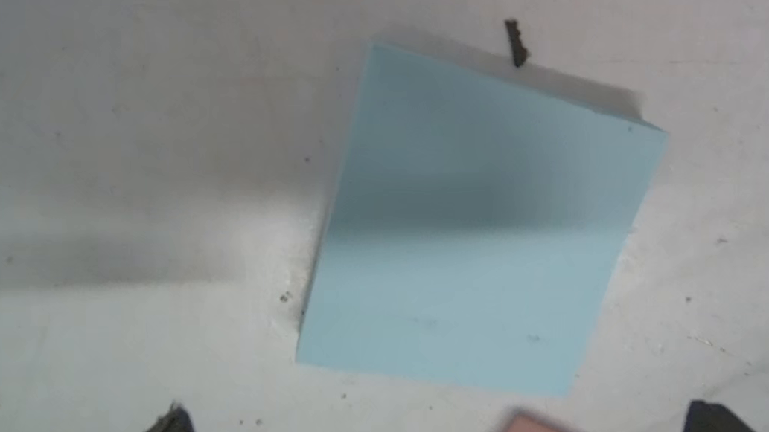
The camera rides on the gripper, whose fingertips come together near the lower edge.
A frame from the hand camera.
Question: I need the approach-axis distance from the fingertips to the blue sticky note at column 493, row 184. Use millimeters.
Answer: 47 millimeters more.

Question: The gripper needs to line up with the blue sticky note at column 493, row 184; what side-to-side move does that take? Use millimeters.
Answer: Should be 16 millimeters to the right.

